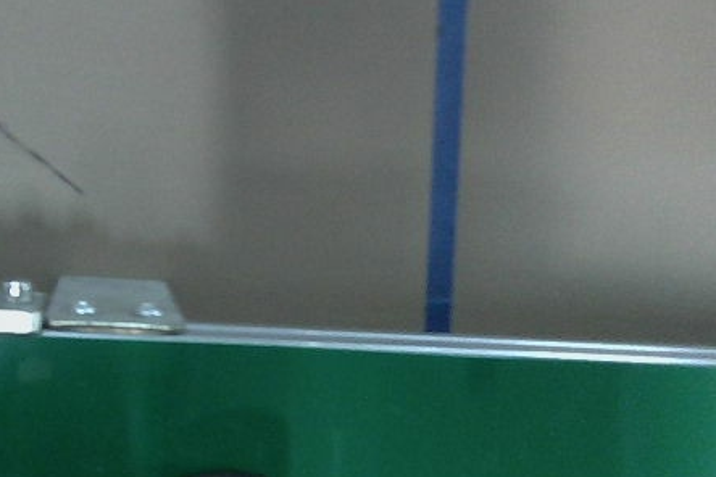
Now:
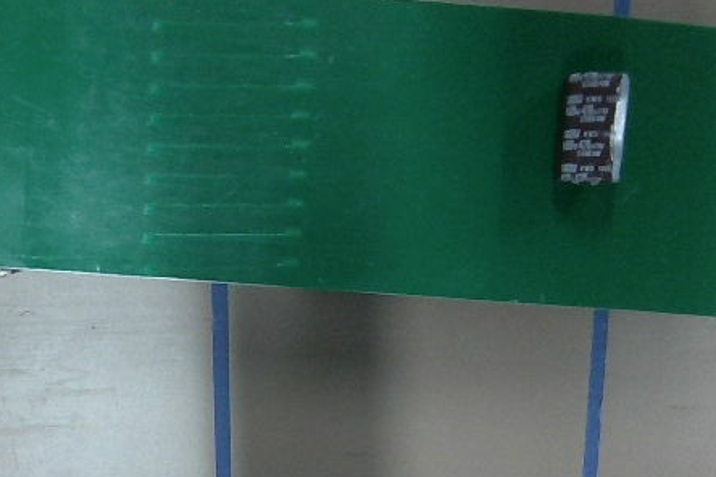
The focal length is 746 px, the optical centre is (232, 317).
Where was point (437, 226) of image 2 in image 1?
out of view
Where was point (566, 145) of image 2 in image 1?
out of view
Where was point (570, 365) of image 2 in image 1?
out of view
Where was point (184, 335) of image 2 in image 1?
out of view
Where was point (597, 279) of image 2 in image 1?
out of view
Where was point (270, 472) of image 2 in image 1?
out of view
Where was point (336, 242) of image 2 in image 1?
out of view
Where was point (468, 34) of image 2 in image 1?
out of view
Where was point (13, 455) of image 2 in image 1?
out of view
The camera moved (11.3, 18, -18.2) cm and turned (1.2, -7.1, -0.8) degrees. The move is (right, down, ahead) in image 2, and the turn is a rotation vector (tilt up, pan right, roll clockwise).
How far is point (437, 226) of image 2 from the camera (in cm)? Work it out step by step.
Match in image 1: out of view, so can't triangulate
Depth by eye ~ 38.8 cm
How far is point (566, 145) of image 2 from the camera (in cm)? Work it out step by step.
Match in image 1: out of view, so can't triangulate
Depth by eye ~ 38.2 cm
